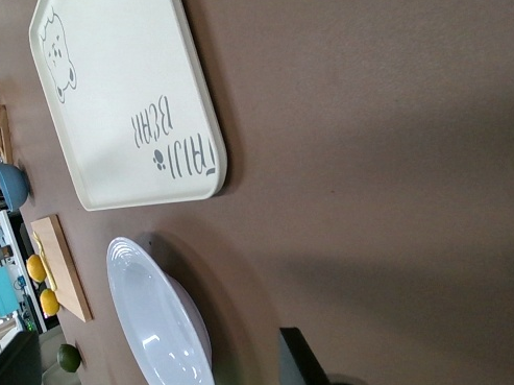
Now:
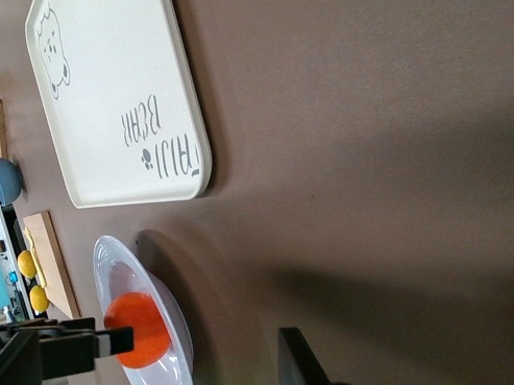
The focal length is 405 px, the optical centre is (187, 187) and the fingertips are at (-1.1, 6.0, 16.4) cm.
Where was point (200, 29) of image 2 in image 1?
[212, 29]
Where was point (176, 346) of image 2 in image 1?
[195, 346]
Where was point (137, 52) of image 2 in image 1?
[146, 53]
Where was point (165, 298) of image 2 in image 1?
[182, 298]
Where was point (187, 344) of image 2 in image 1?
[205, 343]
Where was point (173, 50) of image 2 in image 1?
[185, 50]
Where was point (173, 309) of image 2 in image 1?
[190, 308]
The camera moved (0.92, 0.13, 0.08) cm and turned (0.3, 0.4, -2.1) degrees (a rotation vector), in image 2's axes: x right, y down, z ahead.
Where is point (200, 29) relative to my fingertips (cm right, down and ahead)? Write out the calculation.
In image 1: (212, 29)
Lens distortion: small
Corrected for the turn = (212, 29) rotated by (-0.3, -0.4, 2.1) degrees = (215, 32)
Disparity in x = 215 - 200 = 15 px
Pixels from centre = 215 - 187 = 28 px
Depth = (focal length × move right - pixels from centre × move ahead) / disparity = (405 × 0.92 - 28 × 0.08) / 15 = (372.6 - 2.24) / 15 = 370.36 / 15 = 24.7 cm
Right of the camera = (x - centre x) × depth / focal length = (200 - 187) × 24.7 / 405 = 0.8 cm
Down from the camera = (y - centre y) × depth / focal length = (29 - 187) × 24.7 / 405 = -9.6 cm
Offset = (right, down, depth) - fingertips = (0.8, -9.6, 24.7) - (-1.1, 6.0, 16.4) = (1.9, -15.6, 8.3) cm
Would the fingertips close on that exact spot? no
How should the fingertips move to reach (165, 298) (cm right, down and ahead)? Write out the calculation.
In image 1: (182, 298)
Lens distortion: small
Corrected for the turn = (182, 298) rotated by (-0.3, -0.4, 2.1) degrees = (175, 300)
Disparity in x = 175 - 165 = 10 px
Pixels from centre = 175 - 187 = -12 px
Depth = (focal length × move right - pixels from centre × move ahead) / disparity = (405 × 0.92 - (-12) × 0.08) / 10 = (372.6 - (-0.96)) / 10 = 373.56 / 10 = 37.4 cm
Right of the camera = (x - centre x) × depth / focal length = (165 - 187) × 37.4 / 405 = -2.0 cm
Down from the camera = (y - centre y) × depth / focal length = (298 - 187) × 37.4 / 405 = 10.3 cm
Offset = (right, down, depth) - fingertips = (-2.0, 10.3, 37.4) - (-1.1, 6.0, 16.4) = (-0.9, 4.3, 21.0) cm
Would the fingertips close on that exact spot? no
